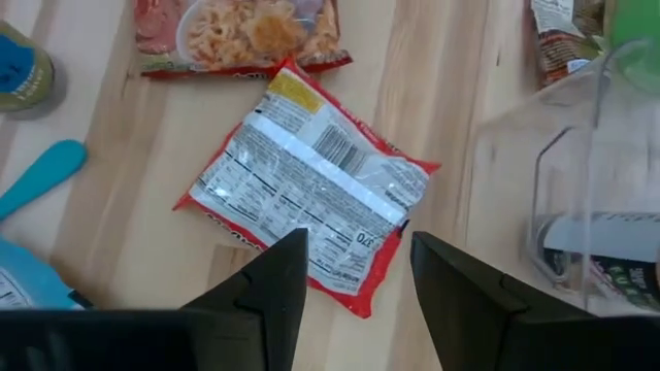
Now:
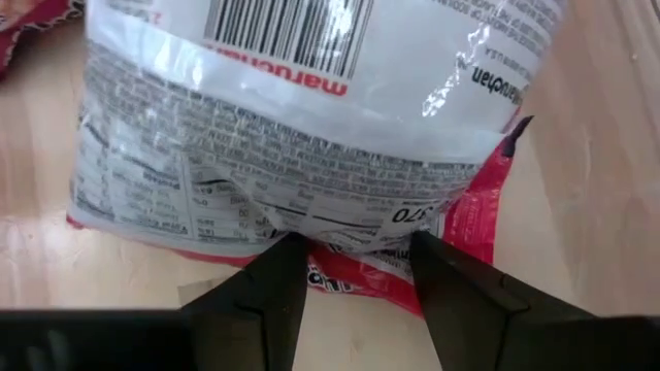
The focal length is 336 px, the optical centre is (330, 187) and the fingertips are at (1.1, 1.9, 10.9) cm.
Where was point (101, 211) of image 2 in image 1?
[221, 198]
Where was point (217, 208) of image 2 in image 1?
[280, 213]
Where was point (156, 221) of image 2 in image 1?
[246, 210]
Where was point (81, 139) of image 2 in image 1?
[230, 165]
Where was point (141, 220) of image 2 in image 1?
[238, 207]
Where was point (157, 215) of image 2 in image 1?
[249, 207]
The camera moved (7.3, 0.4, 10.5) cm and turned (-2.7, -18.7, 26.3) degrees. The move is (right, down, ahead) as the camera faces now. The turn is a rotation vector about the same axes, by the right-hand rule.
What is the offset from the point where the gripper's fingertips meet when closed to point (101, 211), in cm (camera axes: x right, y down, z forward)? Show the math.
In image 1: (221, 198)
Lens distortion: small
Without the rotation = (221, 198) rotated by (2.7, 18.7, -26.3) degrees = (342, 203)
Parallax in x = 342 - 101 = 241 px
Pixels from centre = 342 - 330 = 12 px
Depth = (focal length * move right - pixels from centre * move ahead) / parallax = (336 * 7.3 - 12 * 10.5) / 241 = (2452.8 - 126) / 241 = 2326.8 / 241 = 9.7 cm
Right of the camera = (x - centre x) * depth / focal length = (101 - 330) * 9.7 / 336 = -6.6 cm
Down from the camera = (y - centre y) * depth / focal length = (211 - 187) * 9.7 / 336 = 0.7 cm
From the fingertips = (right, down, depth) - fingertips = (-6.6, 0.7, 9.7) - (1.1, 1.9, 10.9) = (-7.7, -1.2, -1.2) cm
Between the fingers? no
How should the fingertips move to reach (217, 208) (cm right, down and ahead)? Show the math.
In image 1: (280, 213)
Lens distortion: small
Without the rotation = (280, 213) rotated by (2.7, 18.7, -26.3) degrees = (400, 192)
Parallax in x = 400 - 217 = 183 px
Pixels from centre = 400 - 330 = 70 px
Depth = (focal length * move right - pixels from centre * move ahead) / parallax = (336 * 7.3 - 70 * 10.5) / 183 = (2452.8 - 735) / 183 = 1717.8 / 183 = 9.4 cm
Right of the camera = (x - centre x) * depth / focal length = (217 - 330) * 9.4 / 336 = -3.2 cm
Down from the camera = (y - centre y) * depth / focal length = (208 - 187) * 9.4 / 336 = 0.6 cm
From the fingertips = (right, down, depth) - fingertips = (-3.2, 0.6, 9.4) - (1.1, 1.9, 10.9) = (-4.3, -1.3, -1.5) cm
Between the fingers? maybe
